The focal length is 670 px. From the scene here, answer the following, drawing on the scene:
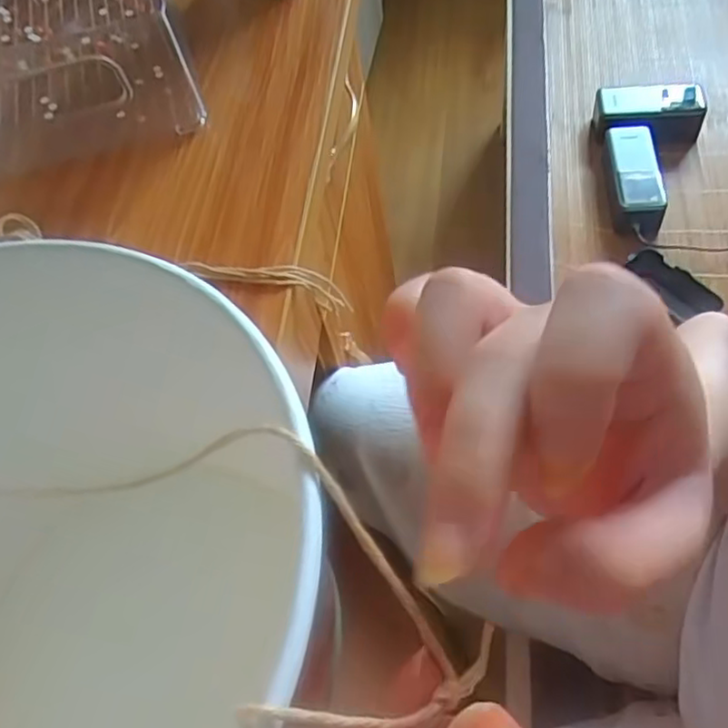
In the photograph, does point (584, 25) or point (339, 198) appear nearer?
point (339, 198)

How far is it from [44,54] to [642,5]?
800 millimetres

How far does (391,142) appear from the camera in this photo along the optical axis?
1.592m

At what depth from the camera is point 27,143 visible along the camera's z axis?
16.03 inches

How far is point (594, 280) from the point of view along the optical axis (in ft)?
0.445

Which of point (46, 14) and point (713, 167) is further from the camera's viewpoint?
point (713, 167)

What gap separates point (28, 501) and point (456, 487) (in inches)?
5.64

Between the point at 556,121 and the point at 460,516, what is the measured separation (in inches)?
32.53

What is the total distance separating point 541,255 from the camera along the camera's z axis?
1.129 m

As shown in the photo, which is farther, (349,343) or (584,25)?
(584,25)

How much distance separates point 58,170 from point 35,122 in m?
0.045

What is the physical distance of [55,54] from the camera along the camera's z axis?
44.9 cm

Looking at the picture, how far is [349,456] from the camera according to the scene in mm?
539

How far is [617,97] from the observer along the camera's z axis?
2.530 feet

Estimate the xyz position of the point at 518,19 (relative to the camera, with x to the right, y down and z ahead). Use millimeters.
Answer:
(231, -513, 935)

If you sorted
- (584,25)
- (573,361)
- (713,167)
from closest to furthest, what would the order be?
(573,361) → (713,167) → (584,25)

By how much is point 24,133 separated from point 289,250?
0.188 meters

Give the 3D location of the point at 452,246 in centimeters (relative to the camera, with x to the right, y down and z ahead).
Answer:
(18.0, -23.6, 130.6)

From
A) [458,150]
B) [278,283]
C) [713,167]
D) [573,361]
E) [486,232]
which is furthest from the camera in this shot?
[458,150]

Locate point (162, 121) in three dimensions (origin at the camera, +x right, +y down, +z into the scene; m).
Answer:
(-0.116, -0.144, 0.397)

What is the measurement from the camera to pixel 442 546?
13.2cm

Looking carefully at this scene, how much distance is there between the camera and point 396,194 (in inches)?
60.27

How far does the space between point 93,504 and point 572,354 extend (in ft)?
0.523
